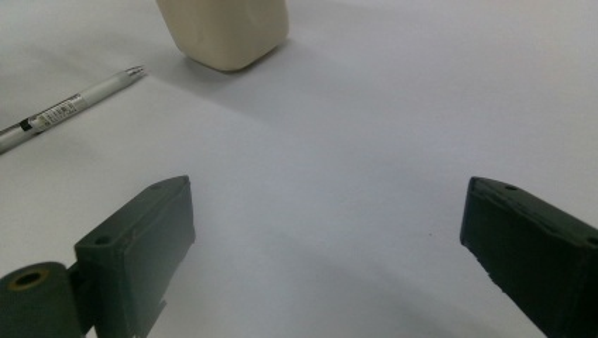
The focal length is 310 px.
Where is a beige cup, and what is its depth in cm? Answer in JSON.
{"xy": [224, 31], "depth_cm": 21.3}
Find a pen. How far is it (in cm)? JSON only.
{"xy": [47, 119], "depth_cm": 21.7}
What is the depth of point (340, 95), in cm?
21.5
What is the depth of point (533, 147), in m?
0.168
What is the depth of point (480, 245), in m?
0.086
